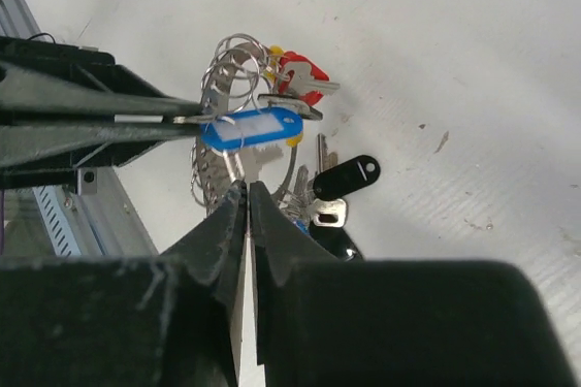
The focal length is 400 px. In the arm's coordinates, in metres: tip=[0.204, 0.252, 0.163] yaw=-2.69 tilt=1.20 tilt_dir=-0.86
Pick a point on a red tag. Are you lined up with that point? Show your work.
Red tag: at (311, 97)
Where the gripper would land if lowered vertically: (369, 213)
Offset right in the image ~ -0.001 m
Offset up in the image ~ 0.056 m
Image right, in the arm's axes = (cos(yaw), sin(yaw)) = (cos(-2.69), sin(-2.69)) = (-0.900, -0.436)
Image up, in the arm's axes = (-sin(yaw), cos(yaw)) = (0.436, -0.900)
Move = offset right * image right + offset up * image up = -0.001 * (-0.900, -0.436) + 0.056 * (0.436, -0.900) = (0.025, -0.050) m
Target = tip + move = (0.204, 0.252) + (0.025, -0.050) = (0.229, 0.202) m
Distance to move = sqrt(0.025**2 + (-0.050)**2) = 0.056 m
Lined up (within 0.02 m)? 0.056 >= 0.02, so no
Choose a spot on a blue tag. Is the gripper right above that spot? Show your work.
Blue tag: at (252, 128)
Where the gripper would land if lowered vertically: (369, 213)
Offset right in the image ~ -0.007 m
Offset up in the image ~ 0.028 m
Image right, in the arm's axes = (cos(yaw), sin(yaw)) = (cos(-2.69), sin(-2.69)) = (-0.900, -0.436)
Image up, in the arm's axes = (-sin(yaw), cos(yaw)) = (0.436, -0.900)
Move = offset right * image right + offset up * image up = -0.007 * (-0.900, -0.436) + 0.028 * (0.436, -0.900) = (0.019, -0.022) m
Target = tip + move = (0.204, 0.252) + (0.019, -0.022) = (0.223, 0.230) m
Distance to move = sqrt(0.019**2 + (-0.022)**2) = 0.029 m
Lined up (within 0.02 m)? 0.029 >= 0.02, so no
